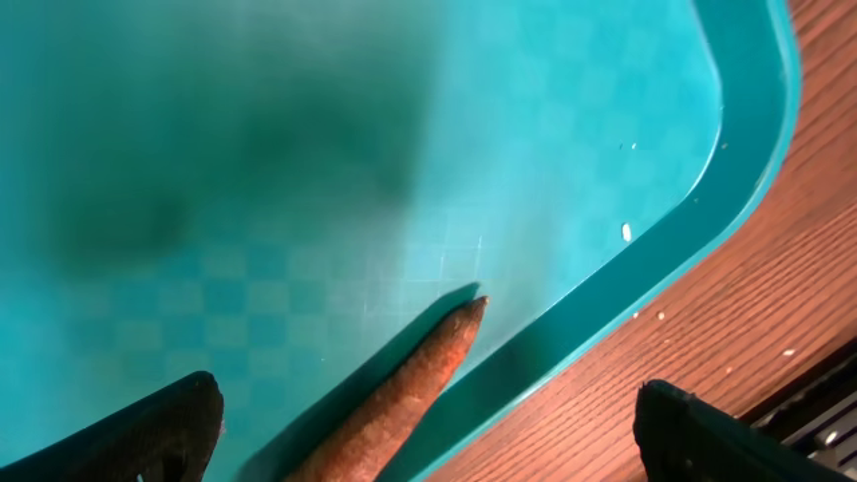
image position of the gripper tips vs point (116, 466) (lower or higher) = higher
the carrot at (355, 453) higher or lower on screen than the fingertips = lower
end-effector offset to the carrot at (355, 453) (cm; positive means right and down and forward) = -2, 5, 3
